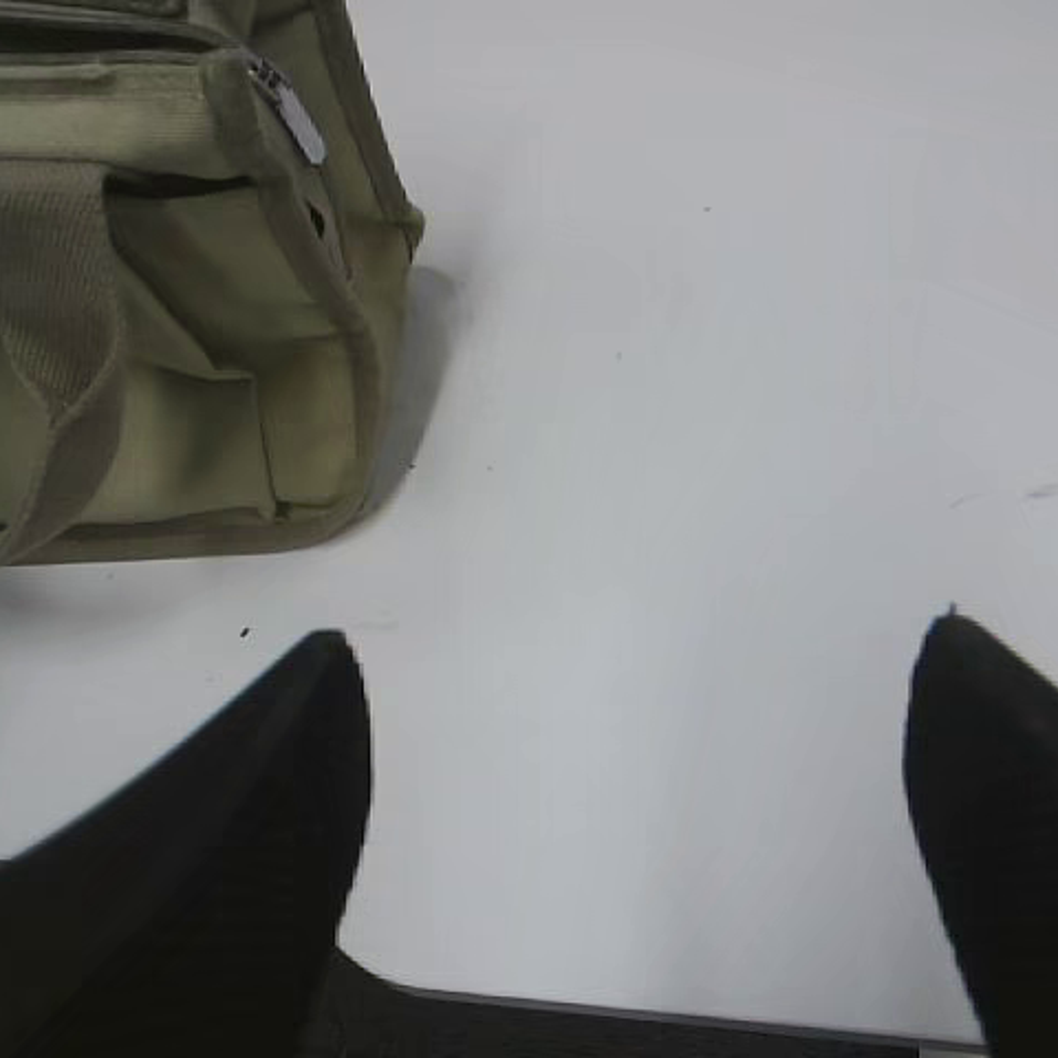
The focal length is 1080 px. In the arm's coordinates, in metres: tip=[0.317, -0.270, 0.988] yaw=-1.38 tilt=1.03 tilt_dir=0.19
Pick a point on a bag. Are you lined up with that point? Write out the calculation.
Bag: at (150, 289)
Where the gripper would land if lowered vertically: (626, 1036)
Error right in the picture ≈ -0.143 m
Error up in the picture ≈ 0.193 m
Picture right, in the arm's axes = (cos(yaw), sin(yaw)) = (cos(-1.38), sin(-1.38)) = (0.190, -0.982)
Picture up, in the arm's axes = (-sin(yaw), cos(yaw)) = (0.982, 0.190)
Move = error right * picture right + error up * picture up = -0.143 * (0.190, -0.982) + 0.193 * (0.982, 0.190) = (0.162, 0.177) m
New position = tip + move = (0.317, -0.270) + (0.162, 0.177) = (0.479, -0.093) m
Distance to move = sqrt(0.162^2 + 0.177^2) = 0.240 m
Lined up (within 0.02 m)? 0.240 >= 0.02, so no
